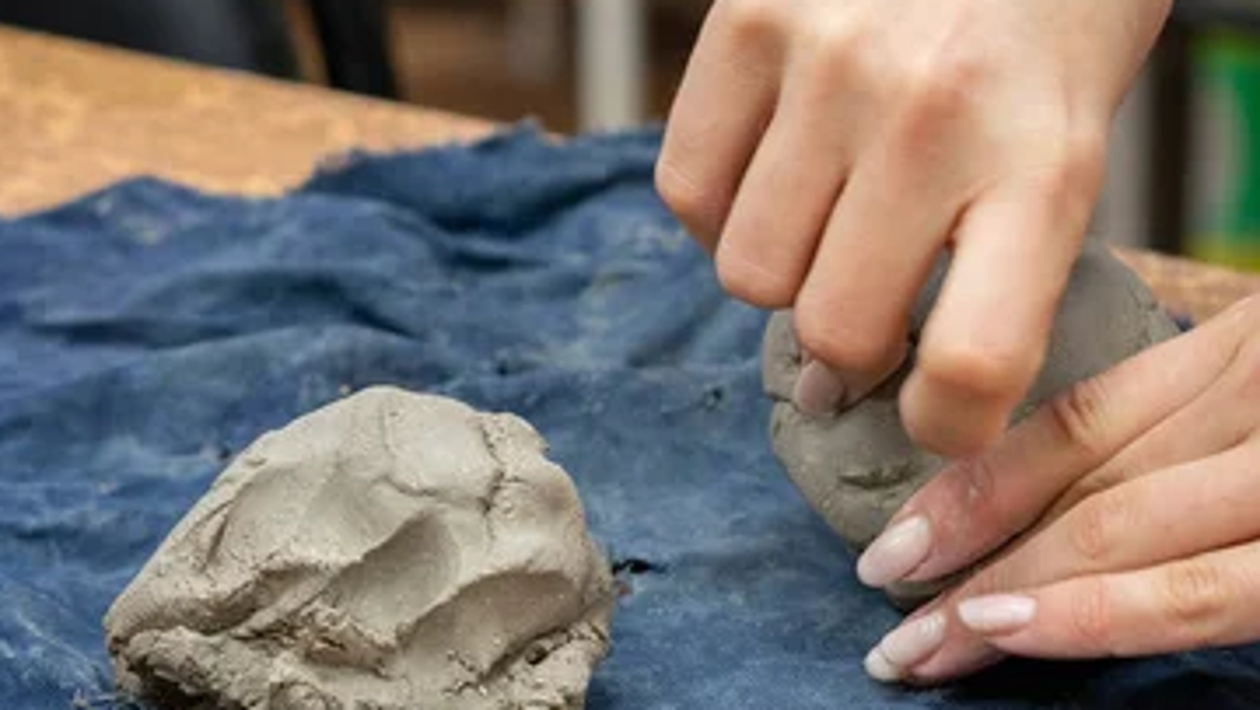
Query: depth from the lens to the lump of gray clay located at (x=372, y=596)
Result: 88.7 centimeters
